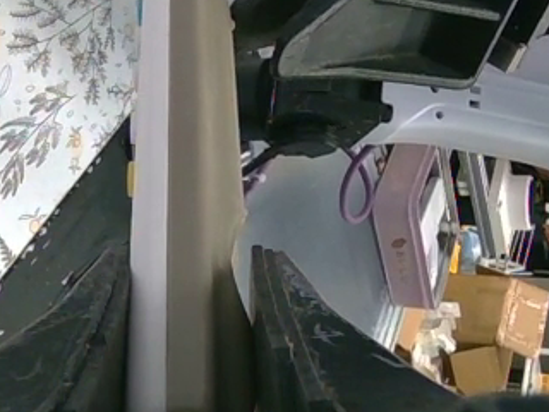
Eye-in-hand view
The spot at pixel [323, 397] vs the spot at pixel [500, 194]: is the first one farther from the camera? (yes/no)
No

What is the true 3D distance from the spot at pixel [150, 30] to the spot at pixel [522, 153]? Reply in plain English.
Approximately 42.6 centimeters.

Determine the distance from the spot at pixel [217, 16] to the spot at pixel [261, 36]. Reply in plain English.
Straight line: 3.9 centimeters.

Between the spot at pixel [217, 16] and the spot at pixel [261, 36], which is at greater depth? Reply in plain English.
Probably the spot at pixel [261, 36].

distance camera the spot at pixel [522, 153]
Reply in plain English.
The camera is 53.4 centimeters from the spot at pixel [522, 153].

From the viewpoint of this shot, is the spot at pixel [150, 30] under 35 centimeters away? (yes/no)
Yes

